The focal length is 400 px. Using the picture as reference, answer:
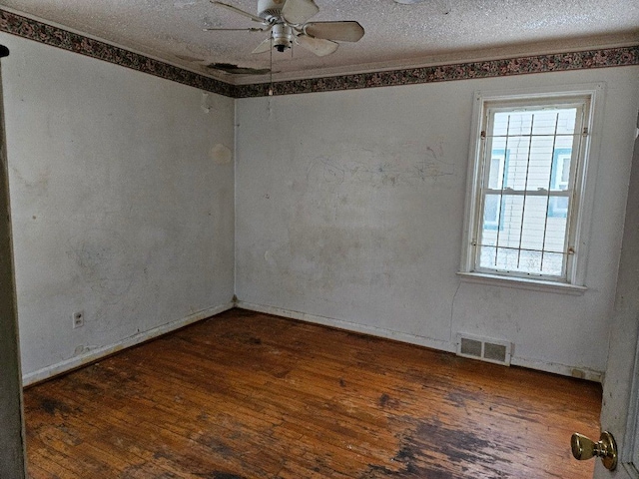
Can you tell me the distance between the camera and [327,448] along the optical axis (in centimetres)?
227

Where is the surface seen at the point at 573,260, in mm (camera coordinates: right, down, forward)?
(1966, 166, 3129)

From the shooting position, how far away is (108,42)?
125 inches

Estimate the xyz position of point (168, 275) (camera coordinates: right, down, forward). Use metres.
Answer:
(-1.46, 0.35, 3.90)

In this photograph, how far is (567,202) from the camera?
315cm

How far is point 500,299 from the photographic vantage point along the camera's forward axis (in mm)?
3389

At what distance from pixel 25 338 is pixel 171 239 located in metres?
1.41

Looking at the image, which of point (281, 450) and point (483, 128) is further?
point (483, 128)

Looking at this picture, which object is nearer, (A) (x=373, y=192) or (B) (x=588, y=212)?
(B) (x=588, y=212)

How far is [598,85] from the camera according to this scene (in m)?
2.91

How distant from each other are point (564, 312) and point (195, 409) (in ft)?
9.31

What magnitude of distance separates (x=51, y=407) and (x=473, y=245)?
334 centimetres

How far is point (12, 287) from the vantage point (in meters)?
0.73

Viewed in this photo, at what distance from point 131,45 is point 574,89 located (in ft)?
11.4

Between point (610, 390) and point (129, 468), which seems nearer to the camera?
point (610, 390)

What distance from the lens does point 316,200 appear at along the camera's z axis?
415 centimetres

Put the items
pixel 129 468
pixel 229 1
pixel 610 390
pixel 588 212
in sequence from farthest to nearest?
pixel 588 212
pixel 229 1
pixel 129 468
pixel 610 390

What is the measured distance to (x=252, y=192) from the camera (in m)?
4.52

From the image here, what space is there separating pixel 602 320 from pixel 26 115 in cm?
439

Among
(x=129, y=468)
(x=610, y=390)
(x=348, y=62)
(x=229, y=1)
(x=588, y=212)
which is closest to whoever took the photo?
(x=610, y=390)

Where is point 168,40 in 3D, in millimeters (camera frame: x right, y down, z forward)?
(-1188, -1564, 3176)

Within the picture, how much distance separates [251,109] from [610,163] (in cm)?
332

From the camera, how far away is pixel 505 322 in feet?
11.1
